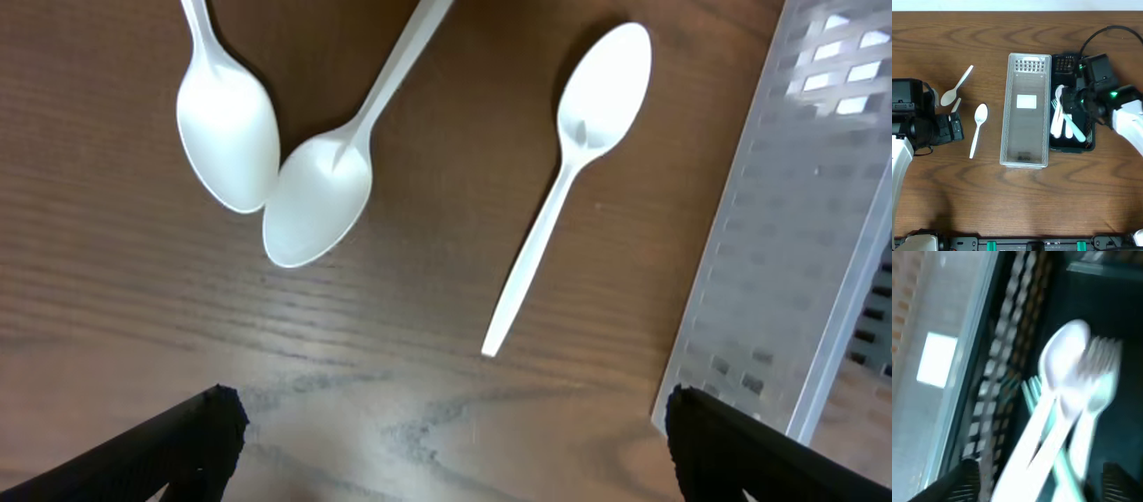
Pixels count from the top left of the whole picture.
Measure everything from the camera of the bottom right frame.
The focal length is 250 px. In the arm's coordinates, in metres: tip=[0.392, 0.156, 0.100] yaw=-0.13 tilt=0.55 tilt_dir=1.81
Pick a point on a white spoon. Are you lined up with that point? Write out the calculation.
White spoon: at (1060, 359)
Spot straight below the gripper: (1066, 444)
Gap right in the picture ≈ -0.003 m
Gap up in the picture ≈ 0.064 m
Picture right, in the arm's axes = (cos(yaw), sin(yaw)) = (cos(-0.13), sin(-0.13)) = (0.992, -0.130)
Picture up, in the arm's axes = (-sin(yaw), cos(yaw)) = (0.130, 0.992)
Move = gap right × picture right + gap up × picture up = -0.003 × (0.992, -0.130) + 0.064 × (0.130, 0.992) = (0.005, 0.064) m
New position = tip + move = (0.392, 0.156) + (0.005, 0.064) = (0.397, 0.220) m
Distance to move = √(0.005² + 0.064²) = 0.064 m
Lined up (within 0.02 m)? 0.064 ≥ 0.02, so no
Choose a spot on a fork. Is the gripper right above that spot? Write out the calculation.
Fork: at (1101, 366)
Spot straight below the gripper: (1066, 444)
Gap right in the picture ≈ 0.027 m
Gap up in the picture ≈ 0.058 m
Picture right, in the arm's axes = (cos(yaw), sin(yaw)) = (cos(-0.13), sin(-0.13)) = (0.992, -0.130)
Picture up, in the arm's axes = (-sin(yaw), cos(yaw)) = (0.130, 0.992)
Move = gap right × picture right + gap up × picture up = 0.027 × (0.992, -0.130) + 0.058 × (0.130, 0.992) = (0.034, 0.054) m
New position = tip + move = (0.392, 0.156) + (0.034, 0.054) = (0.426, 0.210) m
Distance to move = √(0.034² + 0.054²) = 0.064 m
Lined up (within 0.02 m)? 0.064 ≥ 0.02, so no
